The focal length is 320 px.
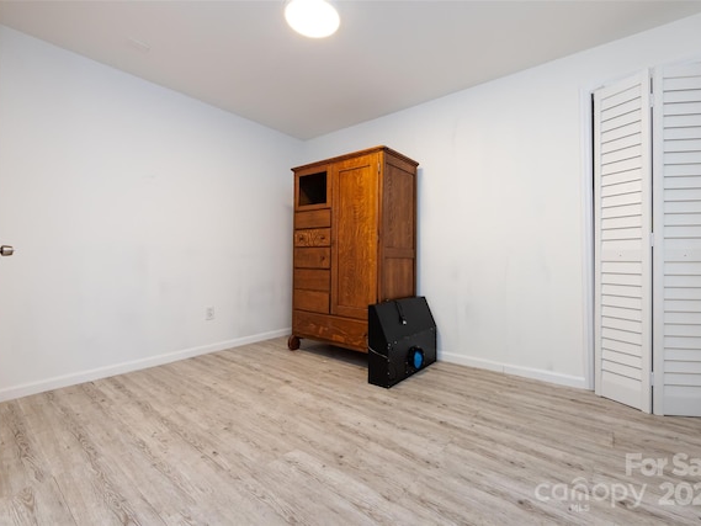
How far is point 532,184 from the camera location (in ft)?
7.69

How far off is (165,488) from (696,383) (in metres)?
2.72

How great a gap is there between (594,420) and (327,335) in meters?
1.93

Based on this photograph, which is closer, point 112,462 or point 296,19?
point 112,462

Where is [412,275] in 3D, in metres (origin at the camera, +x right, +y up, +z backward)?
(0.57, -0.11, -2.89)

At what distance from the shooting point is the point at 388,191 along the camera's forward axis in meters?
2.57

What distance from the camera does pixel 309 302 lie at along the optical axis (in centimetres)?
300

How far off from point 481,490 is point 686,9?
2.80 metres

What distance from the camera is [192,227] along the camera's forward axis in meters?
2.93

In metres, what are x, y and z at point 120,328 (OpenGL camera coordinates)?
(-1.79, -0.51, -2.50)

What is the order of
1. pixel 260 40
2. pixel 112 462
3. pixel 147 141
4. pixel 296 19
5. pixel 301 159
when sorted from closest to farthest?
1. pixel 112 462
2. pixel 296 19
3. pixel 260 40
4. pixel 147 141
5. pixel 301 159

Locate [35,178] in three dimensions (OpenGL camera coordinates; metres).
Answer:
(-2.09, 0.56, -2.15)

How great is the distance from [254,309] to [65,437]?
1896mm

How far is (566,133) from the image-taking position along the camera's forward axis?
86.7 inches

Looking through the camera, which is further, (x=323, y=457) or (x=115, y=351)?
(x=115, y=351)

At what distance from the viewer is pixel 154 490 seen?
48.5 inches

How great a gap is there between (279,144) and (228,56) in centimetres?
140

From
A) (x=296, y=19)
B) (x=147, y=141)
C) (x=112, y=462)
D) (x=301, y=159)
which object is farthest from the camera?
(x=301, y=159)

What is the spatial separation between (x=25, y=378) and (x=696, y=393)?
407 centimetres

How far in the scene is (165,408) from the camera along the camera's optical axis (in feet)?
6.27

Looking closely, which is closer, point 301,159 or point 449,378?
point 449,378

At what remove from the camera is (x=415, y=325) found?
2568 millimetres

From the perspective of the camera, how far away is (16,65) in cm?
209
